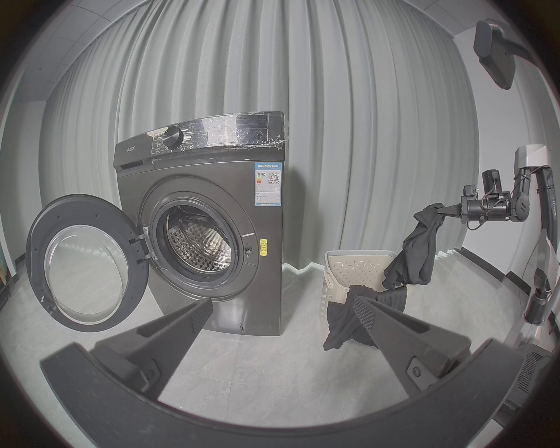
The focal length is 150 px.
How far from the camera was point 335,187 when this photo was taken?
36.57 inches

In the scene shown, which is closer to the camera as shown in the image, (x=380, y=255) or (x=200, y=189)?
(x=200, y=189)

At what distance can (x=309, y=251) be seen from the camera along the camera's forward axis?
1087 millimetres

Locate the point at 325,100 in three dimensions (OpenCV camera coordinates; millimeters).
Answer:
(286, -780, 769)

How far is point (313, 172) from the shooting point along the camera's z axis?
0.89 meters

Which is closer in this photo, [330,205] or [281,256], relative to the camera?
[281,256]

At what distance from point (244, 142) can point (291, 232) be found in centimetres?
76.8

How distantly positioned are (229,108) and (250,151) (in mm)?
698

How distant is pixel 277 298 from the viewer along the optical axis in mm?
506

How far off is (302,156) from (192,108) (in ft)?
2.56

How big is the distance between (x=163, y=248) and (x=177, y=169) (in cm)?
31.0

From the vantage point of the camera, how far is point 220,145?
330 millimetres

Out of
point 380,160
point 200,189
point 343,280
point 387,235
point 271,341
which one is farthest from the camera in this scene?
point 387,235

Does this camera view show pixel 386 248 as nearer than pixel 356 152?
No

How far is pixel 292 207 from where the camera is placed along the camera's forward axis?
98.1cm

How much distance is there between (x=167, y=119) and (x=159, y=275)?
38.57 inches

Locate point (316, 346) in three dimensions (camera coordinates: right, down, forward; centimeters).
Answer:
(16.4, 55.3, 54.9)

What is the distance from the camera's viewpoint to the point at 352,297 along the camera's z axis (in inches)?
16.79

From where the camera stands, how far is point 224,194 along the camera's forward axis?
1.277 feet

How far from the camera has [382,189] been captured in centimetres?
91.9

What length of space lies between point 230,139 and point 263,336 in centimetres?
78.3

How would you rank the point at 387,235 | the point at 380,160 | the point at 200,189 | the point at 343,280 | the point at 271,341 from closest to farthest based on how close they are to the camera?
1. the point at 200,189
2. the point at 271,341
3. the point at 343,280
4. the point at 380,160
5. the point at 387,235

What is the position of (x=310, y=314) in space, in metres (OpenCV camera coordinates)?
(0.164, 0.493, 0.734)
